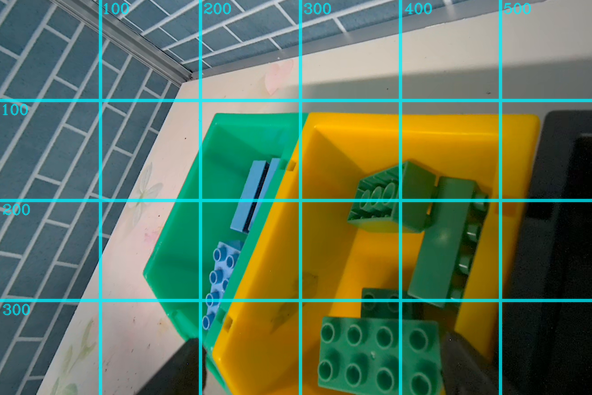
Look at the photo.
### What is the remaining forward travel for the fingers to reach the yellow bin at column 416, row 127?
7.4cm.

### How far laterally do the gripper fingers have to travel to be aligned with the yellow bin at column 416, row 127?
Right 4.7cm.

